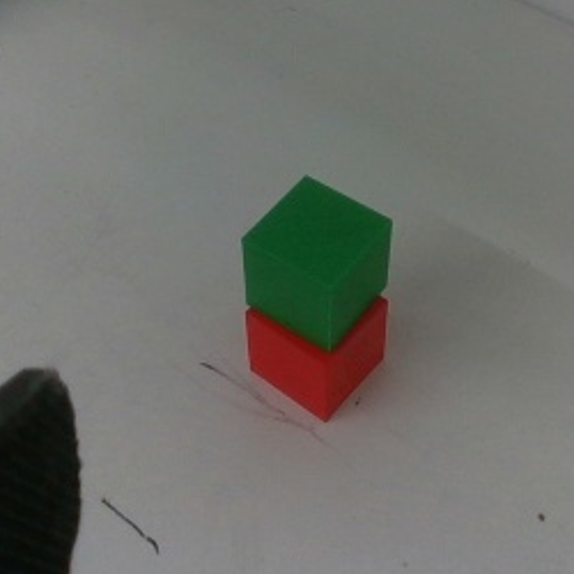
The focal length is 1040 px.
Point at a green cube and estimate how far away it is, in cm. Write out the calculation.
Location: (315, 246)
Opposite edges: (278, 320), (351, 200)
Size in pixels = sqrt((351 - 278)^2 + (320 - 200)^2) = 140 px
Actual size: about 6.6 cm
Depth = focal length * actual size / size in pixels = 1040 * 6.6 / 140 = 49.0 cm
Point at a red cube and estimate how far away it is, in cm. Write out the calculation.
Location: (320, 377)
Opposite edges: (250, 368), (382, 356)
Size in pixels = sqrt((382 - 250)^2 + (368 - 356)^2) = 133 px
Actual size: about 6.7 cm
Depth = focal length * actual size / size in pixels = 1040 * 6.7 / 133 = 52.4 cm
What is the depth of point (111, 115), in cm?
67.2
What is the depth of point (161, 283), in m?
0.575
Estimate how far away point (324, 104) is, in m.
0.681
